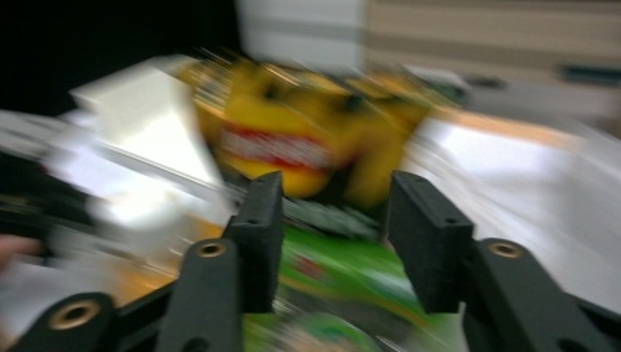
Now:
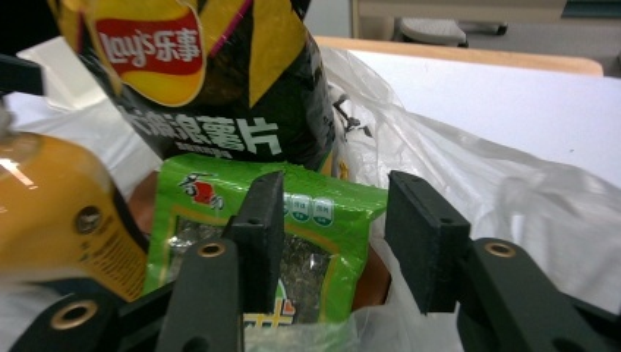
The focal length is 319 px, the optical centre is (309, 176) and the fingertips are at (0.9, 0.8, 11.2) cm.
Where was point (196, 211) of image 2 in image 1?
[309, 285]
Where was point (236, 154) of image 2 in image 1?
[330, 235]
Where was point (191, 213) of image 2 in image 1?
[306, 287]
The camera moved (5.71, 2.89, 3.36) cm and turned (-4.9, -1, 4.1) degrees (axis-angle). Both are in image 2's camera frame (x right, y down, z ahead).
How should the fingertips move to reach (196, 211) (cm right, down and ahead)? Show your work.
Same point in image 1: (309, 285)
Lens distortion: small
With the camera's turn undone = (309, 285) rotated by (4.9, 1, -4.1) degrees = (321, 255)
Parallax in x = 321 - 196 = 125 px
Pixels from centre = 321 - 309 = 12 px
Depth = (focal length · move right - pixels from centre · move ahead) / parallax = (319 · 5.71 - 12 · 3.36) / 125 = (1821.49 - 40.32) / 125 = 1781.17 / 125 = 14.2 cm
Right of the camera = (x - centre x) · depth / focal length = (196 - 309) · 14.2 / 319 = -5.0 cm
Down from the camera = (y - centre y) · depth / focal length = (211 - 176) · 14.2 / 319 = 1.6 cm
From the fingertips = (right, down, depth) - fingertips = (-5.0, 1.6, 14.2) - (0.9, 0.8, 11.2) = (-5.9, 0.8, 3.0) cm
Would the fingertips close on that exact spot? no
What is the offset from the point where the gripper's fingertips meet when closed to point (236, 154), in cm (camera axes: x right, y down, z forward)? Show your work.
Same point in image 1: (330, 235)
Lens distortion: small
With the camera's turn undone = (330, 235) rotated by (4.9, 1, -4.1) degrees = (338, 205)
Parallax in x = 338 - 236 = 102 px
Pixels from centre = 338 - 309 = 29 px
Depth = (focal length · move right - pixels from centre · move ahead) / parallax = (319 · 5.71 - 29 · 3.36) / 102 = (1821.49 - 97.44) / 102 = 1724.05 / 102 = 16.9 cm
Right of the camera = (x - centre x) · depth / focal length = (236 - 309) · 16.9 / 319 = -3.9 cm
Down from the camera = (y - centre y) · depth / focal length = (154 - 176) · 16.9 / 319 = -1.2 cm
From the fingertips = (right, down, depth) - fingertips = (-3.9, -1.2, 16.9) - (0.9, 0.8, 11.2) = (-4.8, -2.0, 5.7) cm
Would the fingertips close on that exact spot? no
